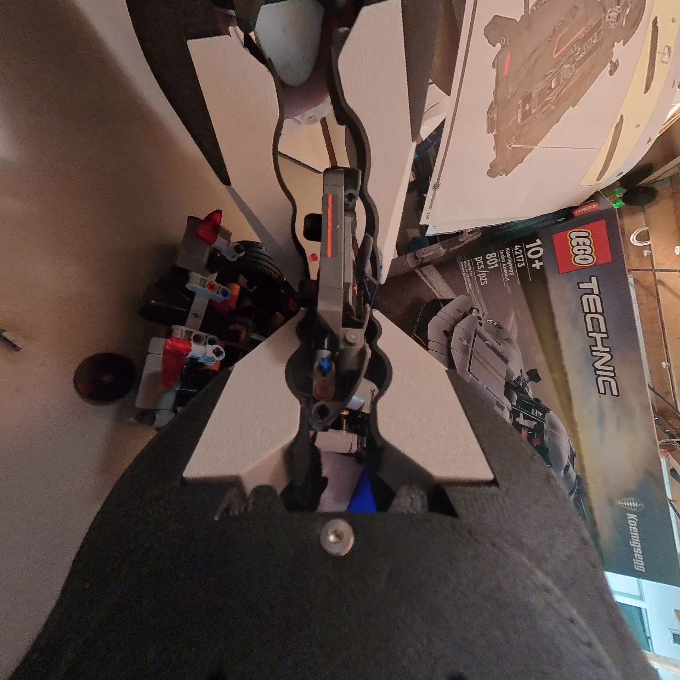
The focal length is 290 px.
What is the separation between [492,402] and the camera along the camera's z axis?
34.2 centimetres

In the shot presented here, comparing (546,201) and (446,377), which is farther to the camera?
(546,201)

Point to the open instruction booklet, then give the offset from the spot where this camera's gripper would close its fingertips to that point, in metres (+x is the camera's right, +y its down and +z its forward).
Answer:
(551,110), offset (0.148, -0.146, 0.048)

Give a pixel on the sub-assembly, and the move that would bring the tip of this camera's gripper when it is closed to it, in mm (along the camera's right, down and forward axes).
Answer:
(331, 257), offset (-4, -14, -53)

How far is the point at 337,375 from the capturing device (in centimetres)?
9.6

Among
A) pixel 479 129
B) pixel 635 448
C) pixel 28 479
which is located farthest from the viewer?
pixel 635 448

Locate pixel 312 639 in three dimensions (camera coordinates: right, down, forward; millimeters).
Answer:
(-4, 41, 39)

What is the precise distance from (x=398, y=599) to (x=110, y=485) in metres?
0.155

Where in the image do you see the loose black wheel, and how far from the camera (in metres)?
[105,379], 0.141 metres

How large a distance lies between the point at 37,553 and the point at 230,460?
122mm

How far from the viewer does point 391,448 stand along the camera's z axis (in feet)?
0.226

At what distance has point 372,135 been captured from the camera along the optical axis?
11.1 cm

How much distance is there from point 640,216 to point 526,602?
23.590ft

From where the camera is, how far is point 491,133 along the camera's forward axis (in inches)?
7.71

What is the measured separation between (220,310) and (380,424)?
0.443ft

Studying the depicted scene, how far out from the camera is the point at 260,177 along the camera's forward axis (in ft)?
0.367

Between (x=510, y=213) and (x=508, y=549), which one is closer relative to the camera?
(x=508, y=549)

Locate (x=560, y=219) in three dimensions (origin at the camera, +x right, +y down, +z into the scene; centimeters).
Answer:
(22.0, -12.0, 28.5)

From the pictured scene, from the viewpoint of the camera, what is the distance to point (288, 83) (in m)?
0.125

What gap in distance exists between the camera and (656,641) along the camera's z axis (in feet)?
13.662
